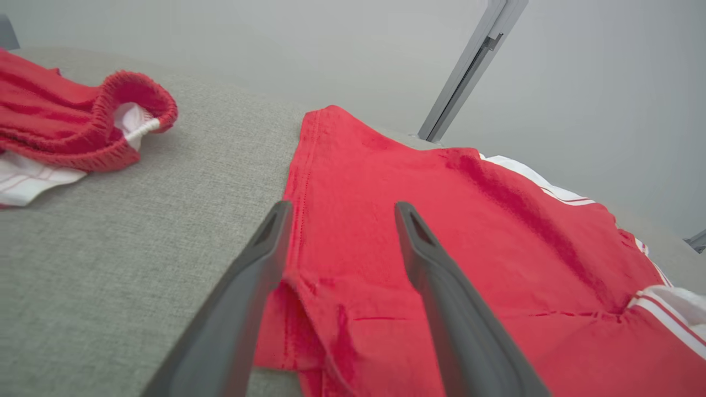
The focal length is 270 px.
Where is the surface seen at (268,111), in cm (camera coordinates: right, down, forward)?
(-9.1, -8.7, 29.1)

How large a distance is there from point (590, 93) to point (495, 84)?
225 mm

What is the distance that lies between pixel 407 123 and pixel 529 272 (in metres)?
0.497

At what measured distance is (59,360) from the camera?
98 mm

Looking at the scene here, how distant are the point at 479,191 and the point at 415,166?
7.4 centimetres

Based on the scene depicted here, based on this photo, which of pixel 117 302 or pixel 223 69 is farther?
pixel 223 69

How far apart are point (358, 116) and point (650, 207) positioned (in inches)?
37.54

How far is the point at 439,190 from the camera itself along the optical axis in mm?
266

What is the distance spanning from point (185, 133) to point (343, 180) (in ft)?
0.440

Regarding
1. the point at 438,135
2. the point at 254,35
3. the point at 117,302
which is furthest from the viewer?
the point at 438,135

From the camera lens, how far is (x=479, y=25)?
0.518 meters

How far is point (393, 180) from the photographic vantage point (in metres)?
0.254

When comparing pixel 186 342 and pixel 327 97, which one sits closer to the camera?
pixel 186 342

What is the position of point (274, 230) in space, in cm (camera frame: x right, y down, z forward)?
(-2.5, 1.3, 8.8)

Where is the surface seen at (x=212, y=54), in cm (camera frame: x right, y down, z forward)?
(-29.7, -29.2, 56.3)

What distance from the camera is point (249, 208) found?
0.179 m

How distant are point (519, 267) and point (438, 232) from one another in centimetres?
7.1

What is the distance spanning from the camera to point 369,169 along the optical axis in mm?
254

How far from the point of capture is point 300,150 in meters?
0.243

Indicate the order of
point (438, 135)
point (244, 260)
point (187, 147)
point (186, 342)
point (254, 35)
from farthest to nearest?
point (438, 135)
point (254, 35)
point (187, 147)
point (244, 260)
point (186, 342)

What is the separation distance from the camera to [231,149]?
0.219m

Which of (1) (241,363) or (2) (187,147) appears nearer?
(1) (241,363)

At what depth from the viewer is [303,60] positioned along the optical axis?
568mm
